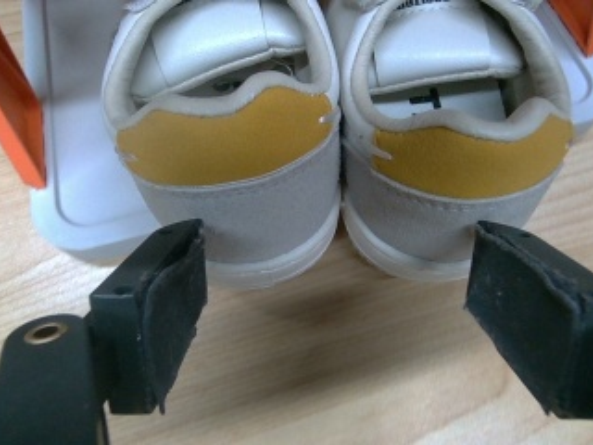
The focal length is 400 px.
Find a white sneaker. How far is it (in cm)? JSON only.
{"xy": [267, 167], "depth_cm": 8.6}
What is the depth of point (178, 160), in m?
0.085
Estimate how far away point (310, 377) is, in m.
0.139
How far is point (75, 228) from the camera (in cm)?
14.9
